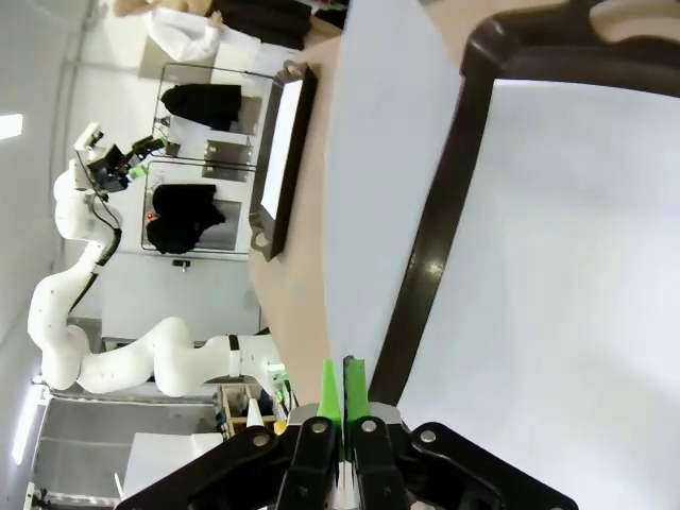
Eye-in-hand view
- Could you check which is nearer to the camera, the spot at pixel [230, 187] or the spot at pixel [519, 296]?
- the spot at pixel [519, 296]
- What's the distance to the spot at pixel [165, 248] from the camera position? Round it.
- 433 centimetres
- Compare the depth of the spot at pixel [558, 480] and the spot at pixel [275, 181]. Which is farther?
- the spot at pixel [275, 181]
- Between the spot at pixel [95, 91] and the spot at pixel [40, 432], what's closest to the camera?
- the spot at pixel [40, 432]
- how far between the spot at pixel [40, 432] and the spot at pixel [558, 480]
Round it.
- 436 centimetres
